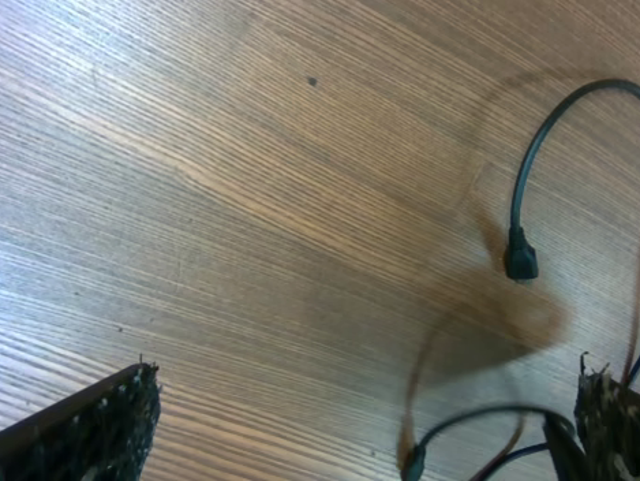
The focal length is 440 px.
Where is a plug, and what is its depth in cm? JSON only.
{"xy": [520, 260], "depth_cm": 31.1}
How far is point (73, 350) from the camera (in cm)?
26.0
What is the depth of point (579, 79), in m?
0.290
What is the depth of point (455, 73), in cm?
27.0
